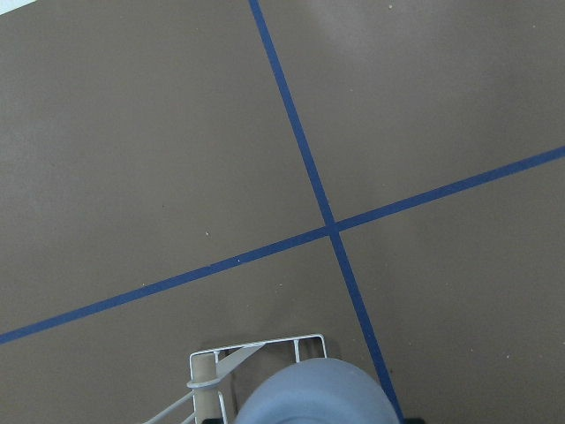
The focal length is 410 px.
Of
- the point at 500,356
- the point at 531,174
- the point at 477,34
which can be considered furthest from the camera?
the point at 477,34

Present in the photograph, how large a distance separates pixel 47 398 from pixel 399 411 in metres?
0.356

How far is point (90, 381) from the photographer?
421 mm

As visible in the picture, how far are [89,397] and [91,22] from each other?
1.412ft

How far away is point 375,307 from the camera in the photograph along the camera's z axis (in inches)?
15.57

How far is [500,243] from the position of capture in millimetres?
390

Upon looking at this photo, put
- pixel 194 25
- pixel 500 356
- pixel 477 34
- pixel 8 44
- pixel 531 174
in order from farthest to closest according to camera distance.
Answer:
pixel 8 44
pixel 194 25
pixel 477 34
pixel 531 174
pixel 500 356

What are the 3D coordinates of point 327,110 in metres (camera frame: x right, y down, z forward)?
(0.048, -0.110, 0.437)

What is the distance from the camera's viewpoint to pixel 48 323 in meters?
0.439

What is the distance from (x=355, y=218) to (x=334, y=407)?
0.773 ft

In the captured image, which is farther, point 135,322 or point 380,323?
point 135,322

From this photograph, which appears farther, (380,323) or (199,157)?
(199,157)

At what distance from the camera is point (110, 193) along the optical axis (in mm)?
455

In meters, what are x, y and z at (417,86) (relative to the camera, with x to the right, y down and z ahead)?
(0.141, -0.133, 0.428)

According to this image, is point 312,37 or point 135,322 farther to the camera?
point 312,37

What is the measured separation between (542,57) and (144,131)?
0.429m

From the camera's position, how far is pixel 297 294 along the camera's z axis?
16.07 inches

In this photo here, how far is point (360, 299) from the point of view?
399mm

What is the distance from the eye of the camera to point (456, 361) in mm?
377

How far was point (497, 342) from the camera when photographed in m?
0.376

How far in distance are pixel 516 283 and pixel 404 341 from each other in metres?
0.118

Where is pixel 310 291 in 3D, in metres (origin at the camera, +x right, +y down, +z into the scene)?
(0.028, 0.077, 0.407)

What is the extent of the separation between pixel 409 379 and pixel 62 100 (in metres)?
0.487
